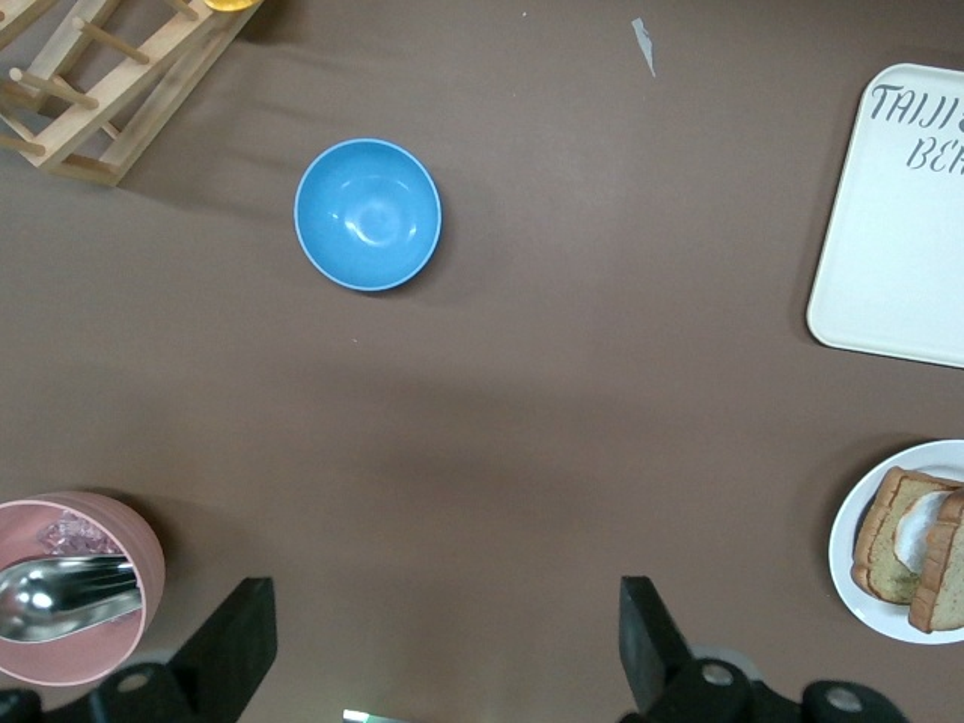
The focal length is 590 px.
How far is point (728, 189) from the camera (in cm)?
55.9
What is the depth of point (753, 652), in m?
0.641
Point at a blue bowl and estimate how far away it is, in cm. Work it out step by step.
Position in the image: (366, 199)
Opposite edges: (367, 139), (367, 289)
Span in pixels = 289 − 139 = 150 px
Physical span ≈ 13.6 cm
Distance = focal length × physical span ÷ span in pixels = 590 × 13.6 ÷ 150 = 53.5 cm
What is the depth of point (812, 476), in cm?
60.5
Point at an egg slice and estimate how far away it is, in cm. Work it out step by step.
Position in the image: (919, 518)
Opposite edges: (904, 562), (929, 493)
Span in pixels = √((929 − 904)² + (562 − 493)²) = 73 px
Physical span ≈ 7.5 cm
Distance = focal length × physical span ÷ span in pixels = 590 × 7.5 ÷ 73 = 60.6 cm
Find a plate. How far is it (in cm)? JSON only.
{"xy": [936, 458], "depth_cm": 57.0}
